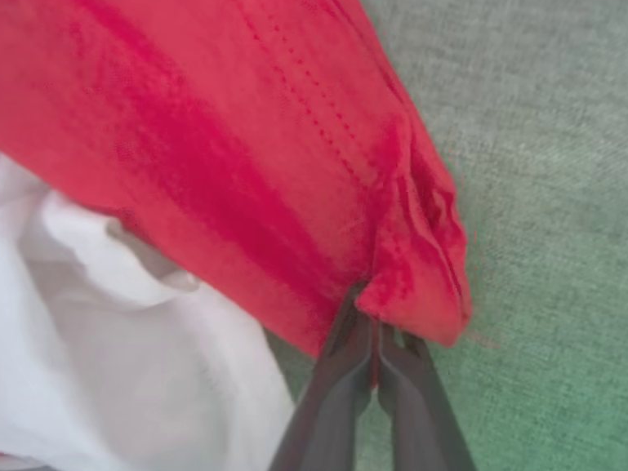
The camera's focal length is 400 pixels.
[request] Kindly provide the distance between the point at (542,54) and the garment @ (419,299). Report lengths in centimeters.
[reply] That's roughly 5.6 cm.
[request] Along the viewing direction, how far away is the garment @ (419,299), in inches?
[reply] Estimated at 3.2 in.
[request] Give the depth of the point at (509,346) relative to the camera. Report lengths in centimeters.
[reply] It's roughly 8.7 cm from the lens.
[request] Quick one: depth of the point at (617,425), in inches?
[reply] 3.2 in, roughly.
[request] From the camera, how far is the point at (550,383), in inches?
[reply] That's 3.4 in.
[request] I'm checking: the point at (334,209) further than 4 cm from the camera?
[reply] Yes
